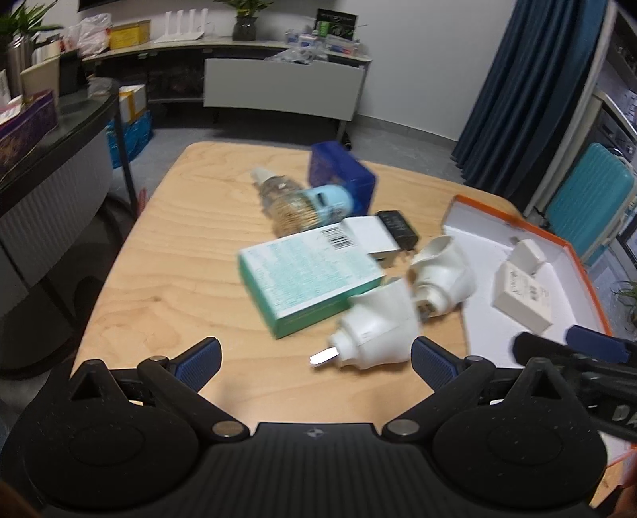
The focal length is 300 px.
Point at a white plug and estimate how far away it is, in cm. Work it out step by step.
Position in the image: (374, 330)
Opposite edges: (355, 295), (369, 367)
Size in the image = √((369 - 355)² + (367 - 295)²) = 73 px
True size ≈ 5.0 cm
Distance = focal length · true size / size in the image = 300 · 5.0 / 73 = 20.5 cm
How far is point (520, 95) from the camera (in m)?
0.94
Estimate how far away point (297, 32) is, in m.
1.08
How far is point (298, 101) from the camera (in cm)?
101.3
